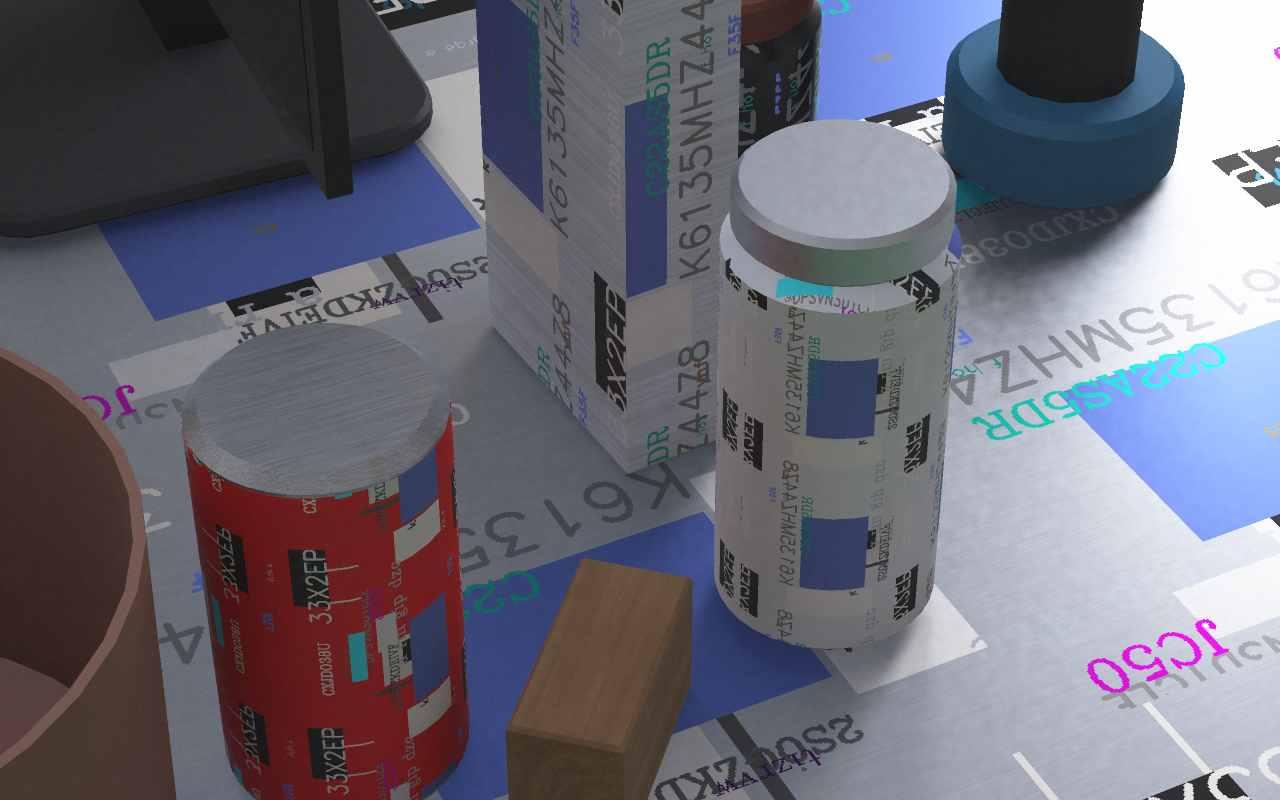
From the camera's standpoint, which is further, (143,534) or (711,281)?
(711,281)

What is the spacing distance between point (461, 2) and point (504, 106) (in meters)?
0.236

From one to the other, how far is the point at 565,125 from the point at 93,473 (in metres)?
0.183

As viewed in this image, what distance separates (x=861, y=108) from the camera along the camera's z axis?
1014 mm

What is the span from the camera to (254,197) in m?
0.972

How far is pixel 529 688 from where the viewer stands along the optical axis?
2.387 ft

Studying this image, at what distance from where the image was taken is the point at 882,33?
3.457ft

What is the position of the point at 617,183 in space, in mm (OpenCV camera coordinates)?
(-6, -61, 794)

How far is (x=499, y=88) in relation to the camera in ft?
2.773

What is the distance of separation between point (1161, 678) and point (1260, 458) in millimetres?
104

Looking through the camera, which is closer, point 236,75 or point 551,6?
point 551,6

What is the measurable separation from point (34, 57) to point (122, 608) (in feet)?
1.405

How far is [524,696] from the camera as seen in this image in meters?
0.725

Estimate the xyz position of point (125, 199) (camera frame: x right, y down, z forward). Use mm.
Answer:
(-174, -68, 957)

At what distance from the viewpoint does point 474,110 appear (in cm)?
101.4

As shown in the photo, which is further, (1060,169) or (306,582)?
(1060,169)

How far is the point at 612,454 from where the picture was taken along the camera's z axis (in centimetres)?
86.2
